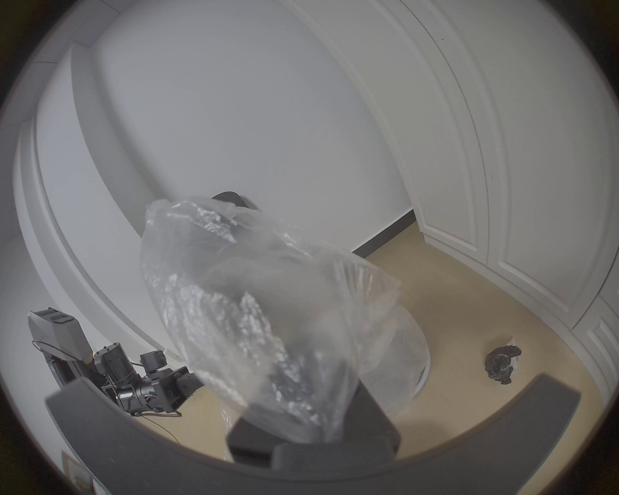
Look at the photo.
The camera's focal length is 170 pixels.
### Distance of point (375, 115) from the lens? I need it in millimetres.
Roughly 518 mm.

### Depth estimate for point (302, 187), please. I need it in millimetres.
About 810 mm from the camera.

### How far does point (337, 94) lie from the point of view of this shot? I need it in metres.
Estimated at 0.643 m.

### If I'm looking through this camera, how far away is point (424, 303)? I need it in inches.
Depth: 23.2 in.

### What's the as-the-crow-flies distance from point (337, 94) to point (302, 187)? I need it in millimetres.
They're about 520 mm apart.

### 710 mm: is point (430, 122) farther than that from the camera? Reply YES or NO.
NO

